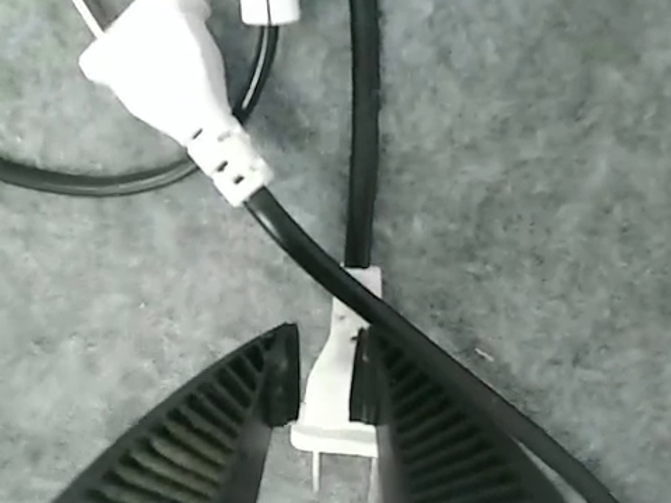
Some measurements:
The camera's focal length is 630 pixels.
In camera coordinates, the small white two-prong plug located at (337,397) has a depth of 5.0 inches.
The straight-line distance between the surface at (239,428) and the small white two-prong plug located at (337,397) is 1.3 inches.
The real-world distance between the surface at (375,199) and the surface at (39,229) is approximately 2.8 inches.
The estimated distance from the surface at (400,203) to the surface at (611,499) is 3.3 inches.
